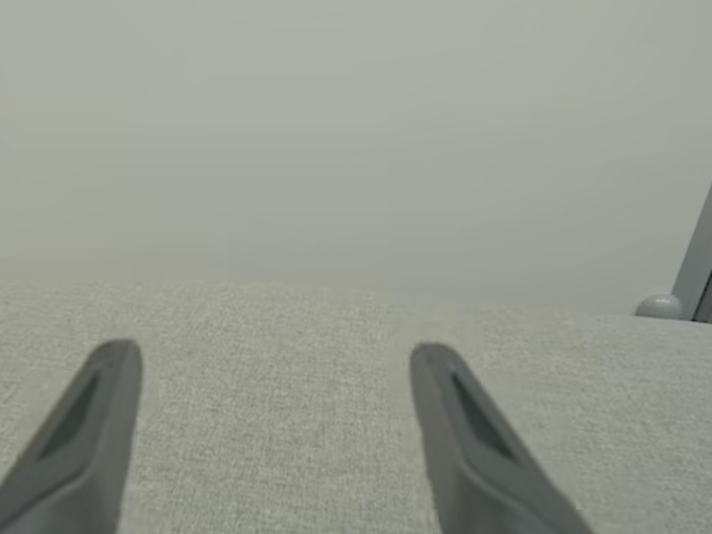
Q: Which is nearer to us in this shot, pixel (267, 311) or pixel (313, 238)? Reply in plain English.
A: Pixel (267, 311) is the nearer one.
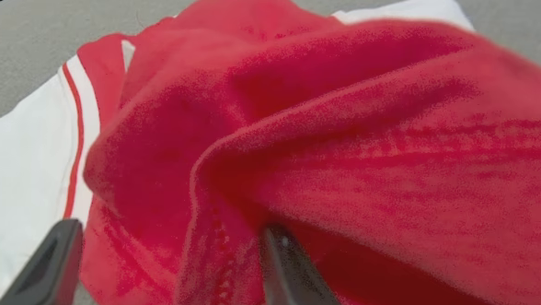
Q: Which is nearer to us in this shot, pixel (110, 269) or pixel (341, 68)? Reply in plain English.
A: Pixel (341, 68) is the nearer one.
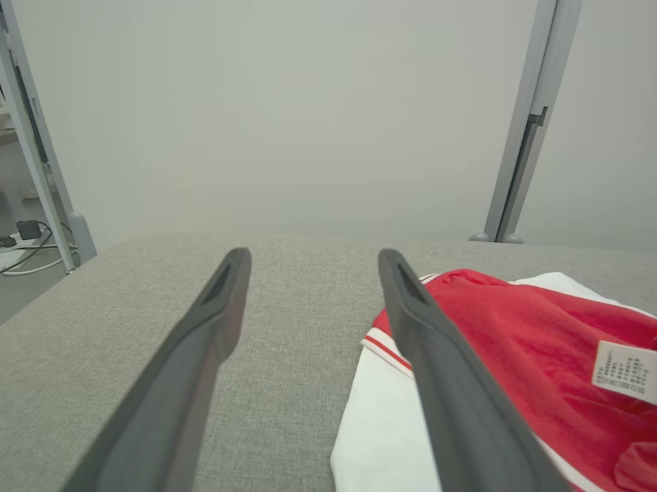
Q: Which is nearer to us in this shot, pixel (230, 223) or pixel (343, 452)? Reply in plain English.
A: Pixel (343, 452) is the nearer one.
